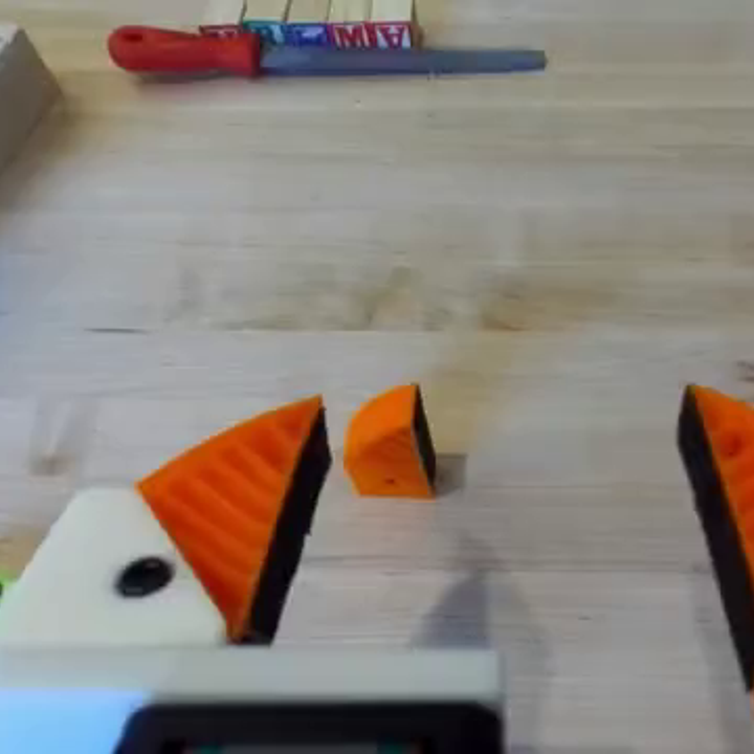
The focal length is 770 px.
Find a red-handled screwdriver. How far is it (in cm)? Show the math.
Pixel: (149, 51)
Edges: (109, 47), (509, 72)
Apparent span = sqrt((509 - 109)**2 + (72 - 47)**2) = 401 px
Actual span ~ 28.1 cm
Distance = focal length * actual span / apparent span = 770 * 28.1 / 401 = 54.0 cm
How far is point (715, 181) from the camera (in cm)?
49.2
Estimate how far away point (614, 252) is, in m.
0.465
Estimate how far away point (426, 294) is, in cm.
45.4
